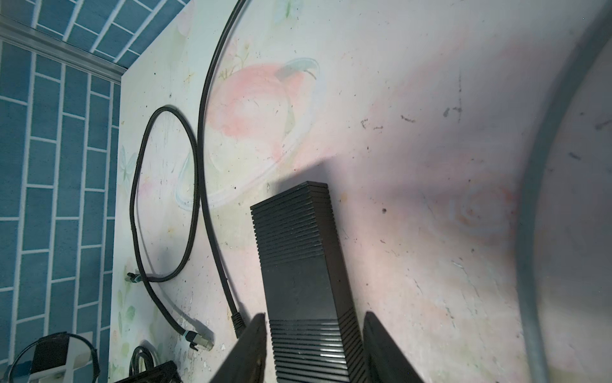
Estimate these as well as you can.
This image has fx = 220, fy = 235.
How far am I from the switch at (298, 265), measured at the fingertips? I need it in centimeters. Digits only.
Answer:
6.4
